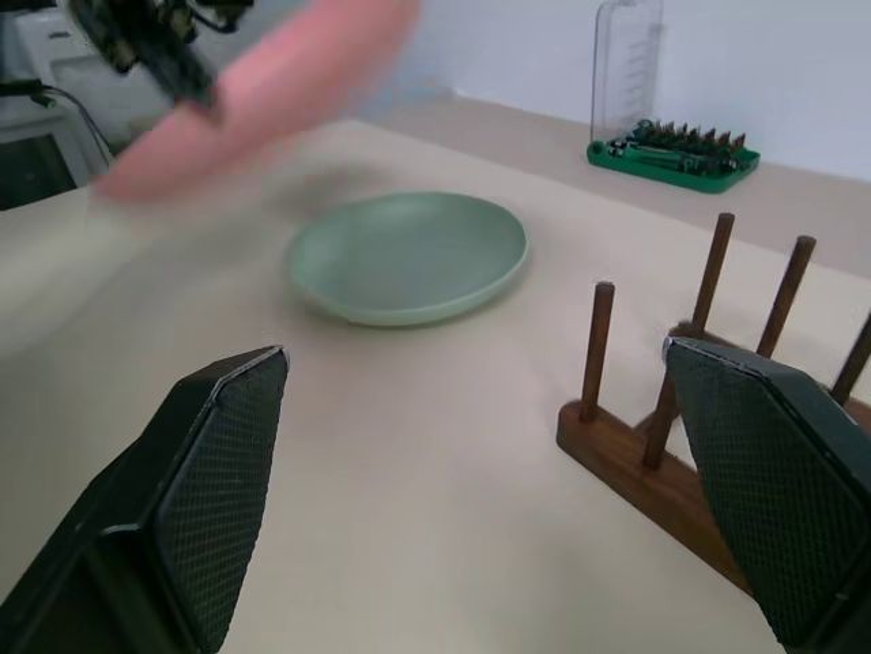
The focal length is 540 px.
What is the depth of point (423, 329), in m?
0.37
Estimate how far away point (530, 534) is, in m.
0.24
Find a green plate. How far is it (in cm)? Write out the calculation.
Position in the image: (410, 254)
Opposite edges: (285, 260), (527, 260)
Span in pixels = 527 − 285 = 242 px
Physical span ≈ 18.5 cm
Depth = focal length × physical span / span in pixels = 540 × 18.5 / 242 = 41.3 cm
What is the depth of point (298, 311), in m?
0.39
